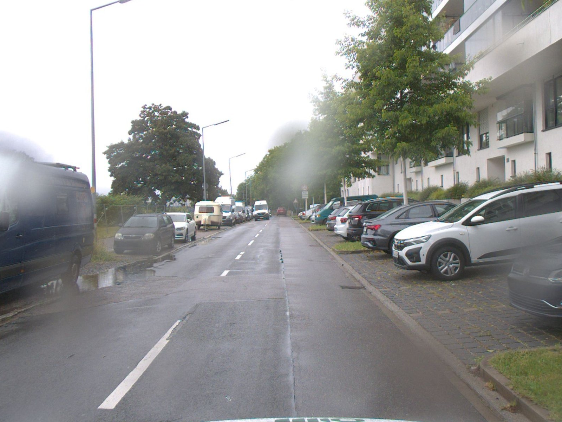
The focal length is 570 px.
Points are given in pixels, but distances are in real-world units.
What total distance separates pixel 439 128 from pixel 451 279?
812 cm

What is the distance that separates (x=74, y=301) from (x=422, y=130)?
540 inches

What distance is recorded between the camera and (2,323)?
29.0 feet

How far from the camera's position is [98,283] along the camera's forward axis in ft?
63.0

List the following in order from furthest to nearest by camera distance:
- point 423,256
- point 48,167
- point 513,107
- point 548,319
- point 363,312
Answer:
point 513,107, point 48,167, point 423,256, point 363,312, point 548,319

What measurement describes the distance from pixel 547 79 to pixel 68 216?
22103mm

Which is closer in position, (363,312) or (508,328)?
(508,328)

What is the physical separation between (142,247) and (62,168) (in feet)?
27.1

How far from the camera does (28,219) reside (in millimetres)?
10744

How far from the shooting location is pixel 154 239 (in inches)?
865

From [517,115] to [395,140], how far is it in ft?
52.8

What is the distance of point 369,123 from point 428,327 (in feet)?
37.4

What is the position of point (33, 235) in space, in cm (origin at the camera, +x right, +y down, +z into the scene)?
(-477, 46, 1101)

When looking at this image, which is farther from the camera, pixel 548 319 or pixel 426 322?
pixel 426 322

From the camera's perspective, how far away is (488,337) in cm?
659

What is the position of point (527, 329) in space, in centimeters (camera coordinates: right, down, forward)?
(295, 136, 677)

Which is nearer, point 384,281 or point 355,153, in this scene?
point 384,281

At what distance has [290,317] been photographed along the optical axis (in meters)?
8.06

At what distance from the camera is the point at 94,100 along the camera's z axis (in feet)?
65.7

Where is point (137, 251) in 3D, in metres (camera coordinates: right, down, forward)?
(-5.45, 1.46, 21.68)

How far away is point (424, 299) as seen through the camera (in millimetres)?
9318

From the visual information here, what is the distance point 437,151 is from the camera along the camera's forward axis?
19.1 m

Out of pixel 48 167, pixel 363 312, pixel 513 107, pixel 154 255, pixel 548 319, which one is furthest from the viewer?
pixel 513 107
